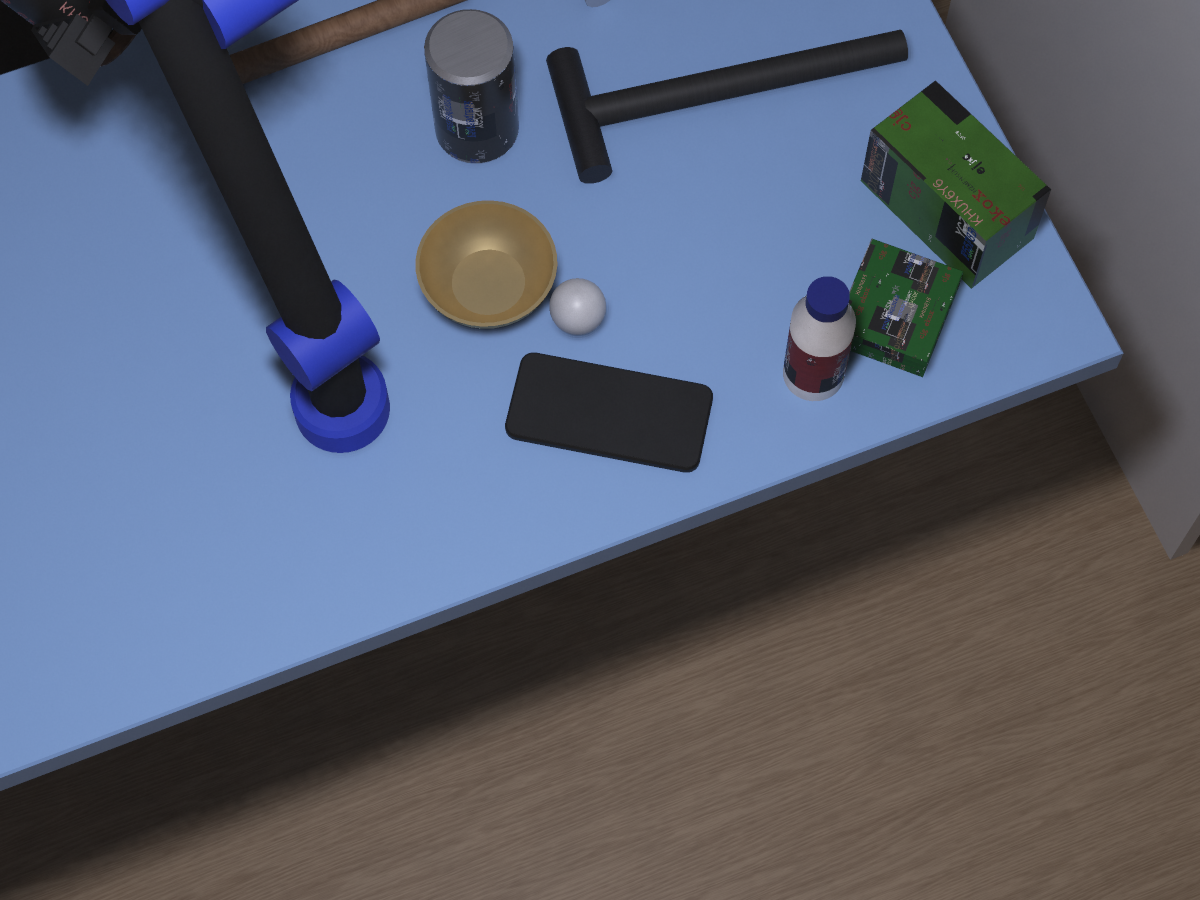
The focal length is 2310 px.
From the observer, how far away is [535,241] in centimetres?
175.5

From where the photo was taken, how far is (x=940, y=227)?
5.693 ft

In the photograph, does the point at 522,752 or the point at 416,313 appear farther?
the point at 522,752

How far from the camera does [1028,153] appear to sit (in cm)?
229.7

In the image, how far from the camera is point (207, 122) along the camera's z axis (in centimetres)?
141.2

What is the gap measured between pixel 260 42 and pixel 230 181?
428mm

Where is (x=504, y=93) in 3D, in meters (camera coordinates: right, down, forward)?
(-0.072, -0.267, 1.729)

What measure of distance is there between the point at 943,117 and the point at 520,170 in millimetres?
329

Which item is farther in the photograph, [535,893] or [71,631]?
[535,893]

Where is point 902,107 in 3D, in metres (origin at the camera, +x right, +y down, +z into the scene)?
(0.227, -0.257, 1.733)

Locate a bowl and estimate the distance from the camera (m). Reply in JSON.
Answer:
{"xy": [486, 264], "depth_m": 1.766}

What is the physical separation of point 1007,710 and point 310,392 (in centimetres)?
90.3

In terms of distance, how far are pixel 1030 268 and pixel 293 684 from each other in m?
0.891

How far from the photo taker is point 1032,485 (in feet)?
7.721

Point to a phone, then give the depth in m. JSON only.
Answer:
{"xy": [609, 412], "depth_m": 1.712}

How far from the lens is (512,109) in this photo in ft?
5.786

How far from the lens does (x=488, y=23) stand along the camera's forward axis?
1.712 metres

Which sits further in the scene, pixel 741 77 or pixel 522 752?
pixel 522 752

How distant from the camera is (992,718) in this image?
225.7cm
